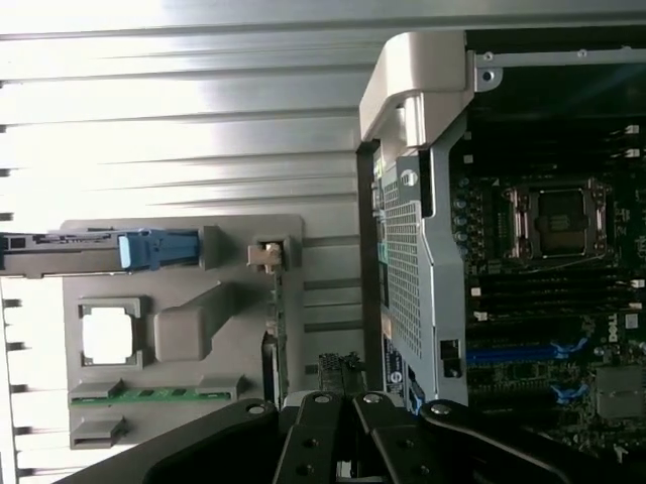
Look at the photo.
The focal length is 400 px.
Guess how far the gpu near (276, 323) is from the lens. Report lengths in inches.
Somewhere near 11 inches.
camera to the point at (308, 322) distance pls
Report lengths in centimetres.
Close to 37 centimetres.
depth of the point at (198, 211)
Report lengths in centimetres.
37 centimetres, roughly.
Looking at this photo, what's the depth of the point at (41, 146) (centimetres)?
Depth: 36 centimetres.
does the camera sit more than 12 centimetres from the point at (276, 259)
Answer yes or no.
Yes.
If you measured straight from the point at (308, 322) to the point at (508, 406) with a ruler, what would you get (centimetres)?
20 centimetres or so.
